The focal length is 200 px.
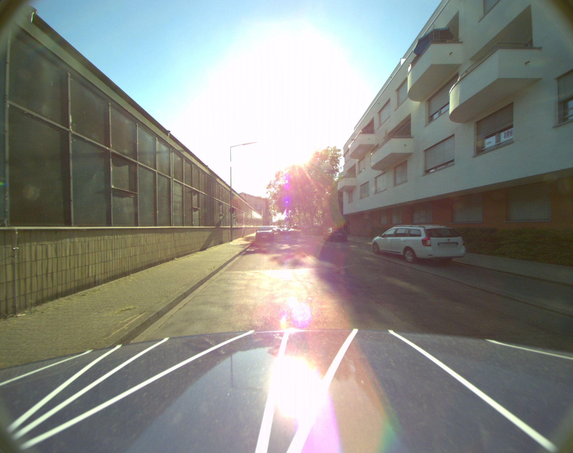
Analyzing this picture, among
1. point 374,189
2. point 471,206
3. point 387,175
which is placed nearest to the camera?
point 471,206

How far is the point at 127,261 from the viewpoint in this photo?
5.48m

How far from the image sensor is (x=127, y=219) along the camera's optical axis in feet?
18.8

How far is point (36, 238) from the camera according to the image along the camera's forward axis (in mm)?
3405

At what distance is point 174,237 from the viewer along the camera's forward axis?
26.5 ft

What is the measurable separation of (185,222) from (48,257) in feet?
19.1

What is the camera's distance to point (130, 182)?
5.81 metres

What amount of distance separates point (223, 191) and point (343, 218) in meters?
23.7

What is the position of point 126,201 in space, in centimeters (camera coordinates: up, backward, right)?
(76, -559, -448)

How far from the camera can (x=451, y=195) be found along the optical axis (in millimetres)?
12148

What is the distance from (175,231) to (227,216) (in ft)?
30.6

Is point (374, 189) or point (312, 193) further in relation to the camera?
point (312, 193)

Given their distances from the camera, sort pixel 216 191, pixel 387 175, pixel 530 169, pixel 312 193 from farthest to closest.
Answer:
pixel 312 193, pixel 387 175, pixel 216 191, pixel 530 169

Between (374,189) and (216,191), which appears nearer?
(216,191)

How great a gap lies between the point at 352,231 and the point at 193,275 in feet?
90.3

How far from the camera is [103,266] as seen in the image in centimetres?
472

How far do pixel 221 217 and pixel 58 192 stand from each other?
11457mm

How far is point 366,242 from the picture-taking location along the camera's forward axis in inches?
626

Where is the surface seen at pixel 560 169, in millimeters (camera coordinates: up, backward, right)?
(1870, -6408, 8688)

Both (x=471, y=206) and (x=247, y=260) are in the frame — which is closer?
(x=247, y=260)

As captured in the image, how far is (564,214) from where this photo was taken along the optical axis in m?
7.21

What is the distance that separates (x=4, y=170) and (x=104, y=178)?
1.84m

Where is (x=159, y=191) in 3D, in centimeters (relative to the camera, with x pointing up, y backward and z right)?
(135, -724, -463)
